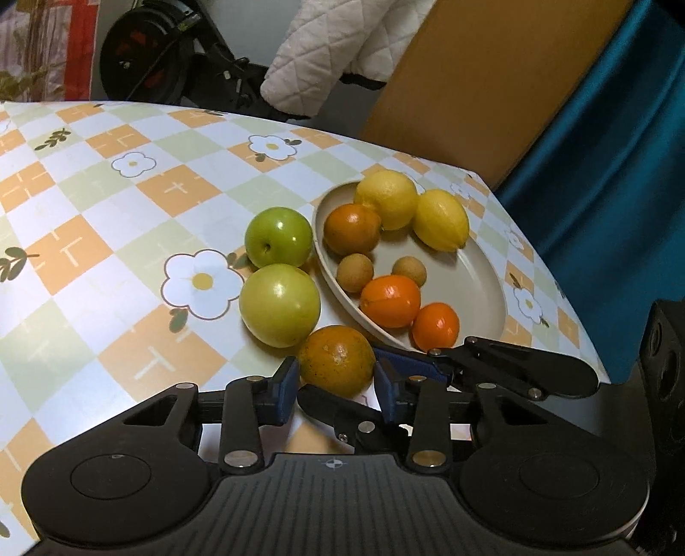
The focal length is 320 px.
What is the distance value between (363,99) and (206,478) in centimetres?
119.7

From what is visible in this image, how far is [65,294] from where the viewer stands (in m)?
0.148

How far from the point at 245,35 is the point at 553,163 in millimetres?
1165

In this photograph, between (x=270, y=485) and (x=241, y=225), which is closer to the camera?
(x=270, y=485)

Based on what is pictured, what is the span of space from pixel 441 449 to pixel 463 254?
29.3cm

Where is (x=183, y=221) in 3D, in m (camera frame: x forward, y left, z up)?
(0.221, 0.116, 0.052)

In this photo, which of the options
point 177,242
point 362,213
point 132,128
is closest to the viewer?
point 177,242

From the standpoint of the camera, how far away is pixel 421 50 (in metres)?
0.450

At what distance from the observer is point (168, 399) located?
0.089 m

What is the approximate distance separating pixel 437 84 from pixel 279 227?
50.9cm

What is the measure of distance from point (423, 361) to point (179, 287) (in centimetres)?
15.5

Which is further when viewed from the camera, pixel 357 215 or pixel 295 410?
pixel 357 215

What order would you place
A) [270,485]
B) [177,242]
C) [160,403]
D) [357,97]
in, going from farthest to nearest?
[357,97] > [177,242] > [160,403] > [270,485]

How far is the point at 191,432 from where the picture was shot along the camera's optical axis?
81 mm

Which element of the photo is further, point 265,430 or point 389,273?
point 389,273

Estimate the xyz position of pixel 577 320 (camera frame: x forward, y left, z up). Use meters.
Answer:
(0.403, -0.385, -0.049)

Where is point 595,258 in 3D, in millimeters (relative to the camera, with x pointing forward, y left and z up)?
(456, -490, 58)

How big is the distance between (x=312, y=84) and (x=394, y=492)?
30.55 inches

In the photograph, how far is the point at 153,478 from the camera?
0.049 meters

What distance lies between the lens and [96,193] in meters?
0.199

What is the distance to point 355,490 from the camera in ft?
0.171

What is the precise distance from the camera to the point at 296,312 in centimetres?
17.2

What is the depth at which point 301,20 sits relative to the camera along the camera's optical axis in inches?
21.46
